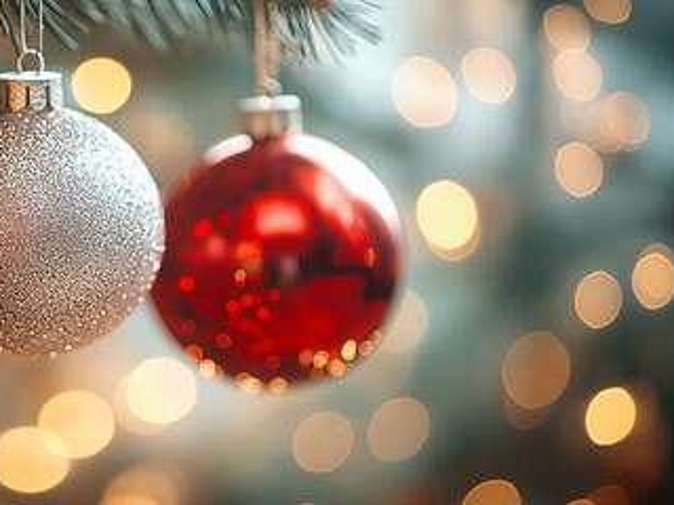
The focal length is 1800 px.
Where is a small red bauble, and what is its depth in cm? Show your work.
Position in the image: (279, 253)
Opposite edges: (270, 388), (289, 97)
Span in pixels = √((289 − 270)² + (388 − 97)²) = 292 px
Actual span ≈ 7.9 cm
Depth = focal length × actual span / span in pixels = 1800 × 7.9 / 292 = 48.7 cm
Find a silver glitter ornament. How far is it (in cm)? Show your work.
Position in the image: (36, 224)
Opposite edges: (24, 72), (49, 354)
Span in pixels = √((49 − 24)² + (354 − 72)²) = 283 px
Actual span ≈ 6.6 cm
Depth = focal length × actual span / span in pixels = 1800 × 6.6 / 283 = 42.0 cm
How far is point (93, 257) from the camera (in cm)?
42.0
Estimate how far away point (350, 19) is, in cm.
50.6
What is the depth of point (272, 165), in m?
0.50
